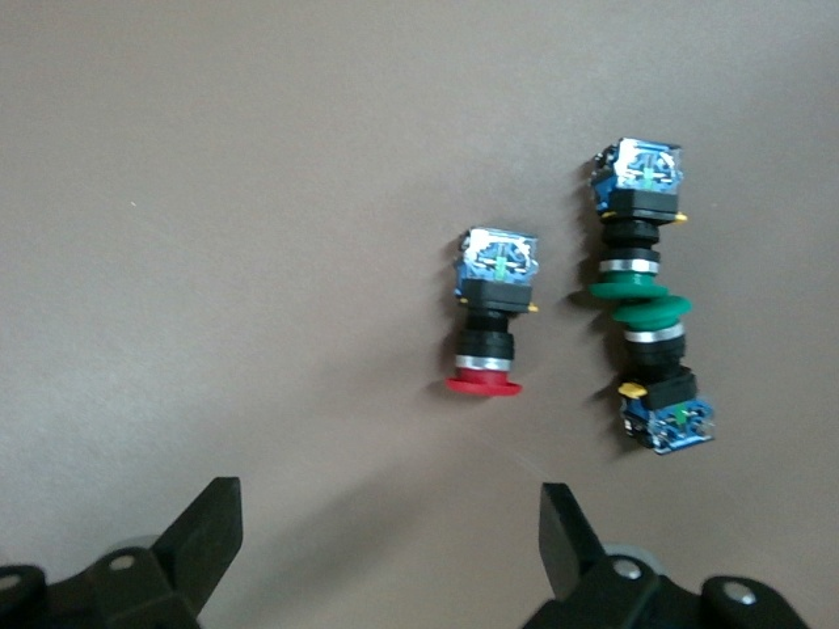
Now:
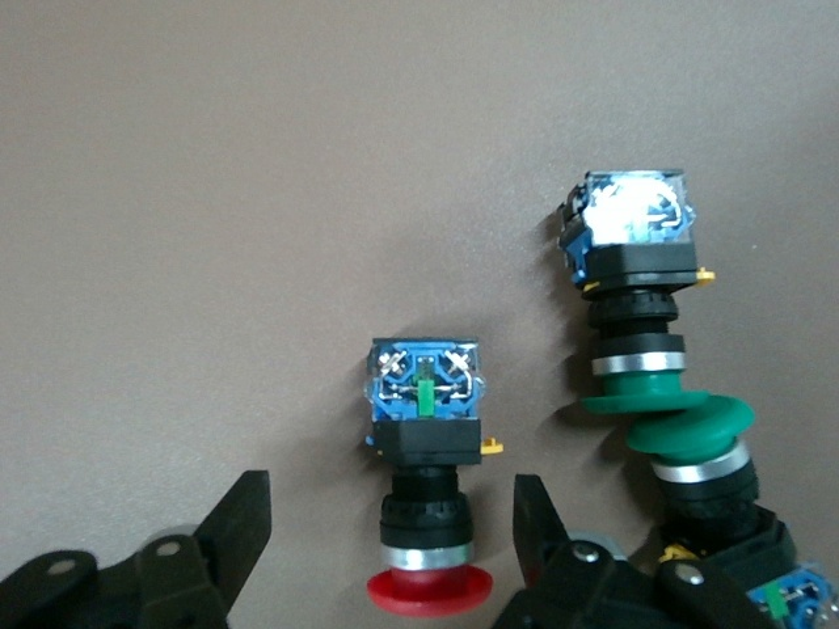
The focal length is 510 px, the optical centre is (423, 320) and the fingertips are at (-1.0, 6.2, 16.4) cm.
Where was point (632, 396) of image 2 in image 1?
[623, 284]
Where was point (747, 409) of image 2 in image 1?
[688, 303]
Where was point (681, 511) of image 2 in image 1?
[637, 360]
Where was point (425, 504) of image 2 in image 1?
[492, 332]
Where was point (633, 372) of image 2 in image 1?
[626, 271]
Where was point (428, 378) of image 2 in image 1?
[503, 256]
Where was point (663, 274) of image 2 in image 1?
[656, 212]
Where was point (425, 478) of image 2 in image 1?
[491, 318]
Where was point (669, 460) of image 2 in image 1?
[635, 328]
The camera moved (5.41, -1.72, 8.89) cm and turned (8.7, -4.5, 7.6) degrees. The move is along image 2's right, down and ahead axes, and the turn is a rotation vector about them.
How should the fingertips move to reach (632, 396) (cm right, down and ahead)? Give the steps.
In image 1: (623, 284)
Lens distortion: small
With the camera's turn undone = (623, 284) rotated by (-8.7, 4.5, -7.6) degrees = (668, 332)
Shift in y = 332 − 396 = -64 px
Pixels from centre = 332 − 320 = 12 px
Depth = (focal length × move down − pixels from centre × move ahead) / shift = (510 × (-1.72) − 12 × 8.89) / (-64) = (-877.2 − 106.68) / (-64) = -983.88 / (-64) = 15.4 cm
Right of the camera = (x − centre x) × depth / focal length = (632 − 423) × 15.4 / 510 = 6.3 cm
Down from the camera = (y − centre y) × depth / focal length = (396 − 320) × 15.4 / 510 = 2.3 cm
From the fingertips = (right, down, depth) − fingertips = (6.3, 2.3, 15.4) − (-1.0, 6.2, 16.4) = (7.3, -3.9, -1.0) cm
Would closing now pinch that exact spot? no
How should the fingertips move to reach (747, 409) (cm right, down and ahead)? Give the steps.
In image 1: (688, 303)
Lens distortion: small
With the camera's turn undone = (688, 303) rotated by (-8.7, 4.5, -7.6) degrees = (742, 342)
Shift in y = 342 − 409 = -67 px
Pixels from centre = 342 − 320 = 22 px
Depth = (focal length × move down − pixels from centre × move ahead) / shift = (510 × (-1.72) − 22 × 8.89) / (-67) = (-877.2 − 195.58) / (-67) = -1072.78 / (-67) = 16.0 cm
Right of the camera = (x − centre x) × depth / focal length = (747 − 423) × 16.0 / 510 = 10.2 cm
Down from the camera = (y − centre y) × depth / focal length = (409 − 320) × 16.0 / 510 = 2.8 cm
From the fingertips = (right, down, depth) − fingertips = (10.2, 2.8, 16.0) − (-1.0, 6.2, 16.4) = (11.2, -3.4, -0.4) cm
Would closing now pinch that exact spot? no
